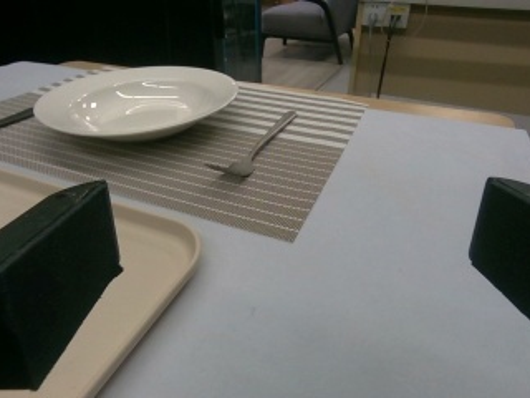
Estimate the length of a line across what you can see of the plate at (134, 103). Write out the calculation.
Physical size ≈ 19.8 cm
Opposite edges: (35, 113), (235, 95)
Size in the image = sqrt((235 - 35)^2 + (113 - 95)^2) = 201 px
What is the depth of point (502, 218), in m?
0.083
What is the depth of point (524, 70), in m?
1.295
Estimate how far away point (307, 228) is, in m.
0.259
